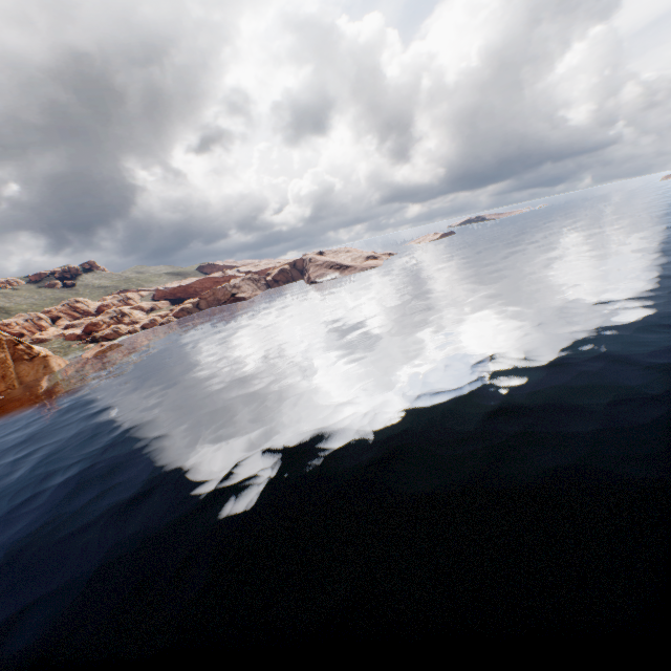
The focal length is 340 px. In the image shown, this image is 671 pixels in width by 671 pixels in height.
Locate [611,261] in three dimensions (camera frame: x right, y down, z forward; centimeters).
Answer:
(4938, -1321, 5997)

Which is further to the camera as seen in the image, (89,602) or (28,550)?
(28,550)

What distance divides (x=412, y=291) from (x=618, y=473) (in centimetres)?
5897

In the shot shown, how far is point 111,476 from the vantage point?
3064cm

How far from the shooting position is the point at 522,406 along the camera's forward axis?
26125 millimetres

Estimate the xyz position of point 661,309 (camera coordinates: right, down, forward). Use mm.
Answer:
(35538, -2804, 36625)

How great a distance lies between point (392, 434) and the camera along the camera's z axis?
26.6 m

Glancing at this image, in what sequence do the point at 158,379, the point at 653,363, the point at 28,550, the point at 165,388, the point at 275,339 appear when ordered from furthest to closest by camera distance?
1. the point at 275,339
2. the point at 158,379
3. the point at 165,388
4. the point at 653,363
5. the point at 28,550

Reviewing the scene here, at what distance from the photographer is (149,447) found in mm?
34344

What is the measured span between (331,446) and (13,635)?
67.0 ft

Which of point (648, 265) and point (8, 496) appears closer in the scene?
point (8, 496)

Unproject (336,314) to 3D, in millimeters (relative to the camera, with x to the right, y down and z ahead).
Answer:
(112, -4613, 72000)

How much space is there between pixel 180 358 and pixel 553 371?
62.7 m

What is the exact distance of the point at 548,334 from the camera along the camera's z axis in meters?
37.3

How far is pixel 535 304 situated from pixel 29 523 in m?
60.1

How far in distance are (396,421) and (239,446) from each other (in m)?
14.3

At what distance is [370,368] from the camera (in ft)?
132

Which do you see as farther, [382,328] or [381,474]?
[382,328]

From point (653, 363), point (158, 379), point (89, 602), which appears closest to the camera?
point (89, 602)

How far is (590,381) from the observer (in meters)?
27.2

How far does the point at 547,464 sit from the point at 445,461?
5928mm

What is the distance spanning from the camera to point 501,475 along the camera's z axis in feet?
66.4

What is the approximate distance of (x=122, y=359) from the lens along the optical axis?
79.8 m
